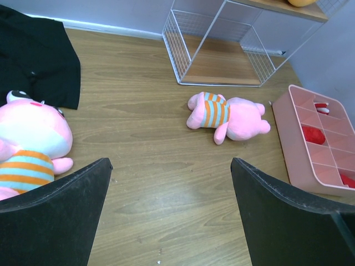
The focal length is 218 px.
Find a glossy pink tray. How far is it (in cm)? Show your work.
Position in the image: (288, 118)
Edge pixels: (306, 89), (331, 195)
Size in the image = √((331 - 306)² + (195 - 89)²) = 109 px
Actual size ≈ 31.5 cm
Distance from the camera = focal length × actual size / size in the image = 218 × 31.5 / 109 = 63.0 cm
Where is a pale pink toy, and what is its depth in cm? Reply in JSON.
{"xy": [30, 138], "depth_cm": 31.5}
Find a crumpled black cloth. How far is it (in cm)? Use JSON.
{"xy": [38, 61], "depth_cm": 44.9}
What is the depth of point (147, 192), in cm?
42.3
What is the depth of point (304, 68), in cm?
86.6
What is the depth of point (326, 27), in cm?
78.3
